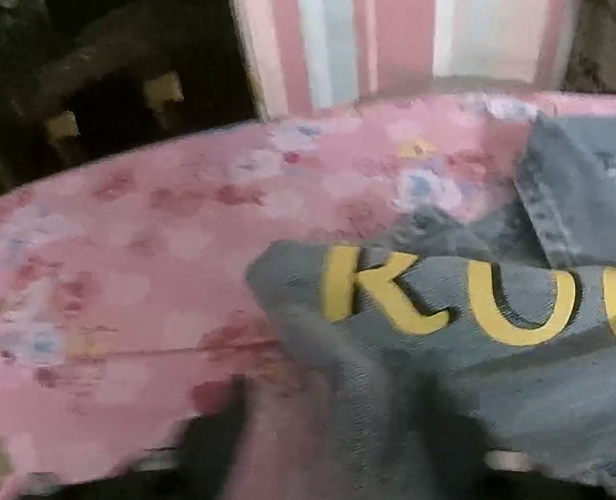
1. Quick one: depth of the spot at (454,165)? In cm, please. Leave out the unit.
23.5
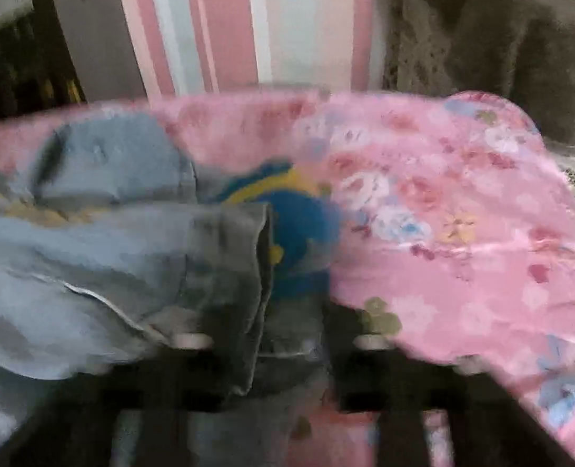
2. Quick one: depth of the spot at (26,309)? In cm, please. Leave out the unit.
14.0
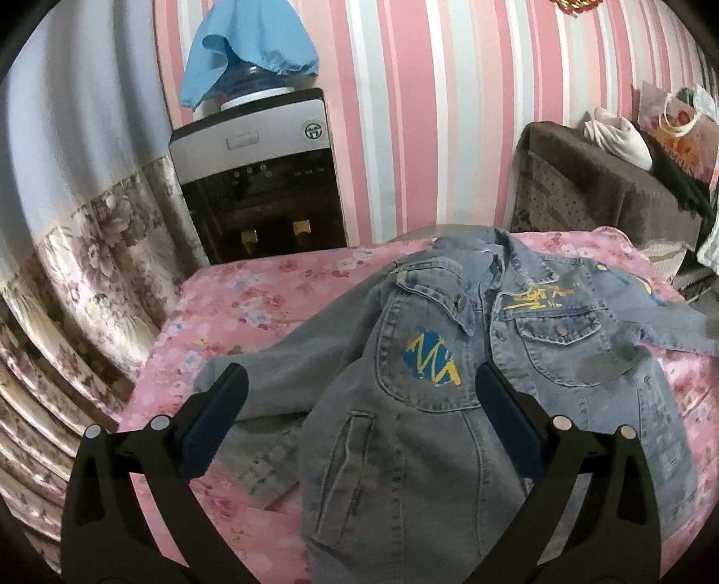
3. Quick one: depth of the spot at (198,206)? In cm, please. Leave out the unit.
53.0
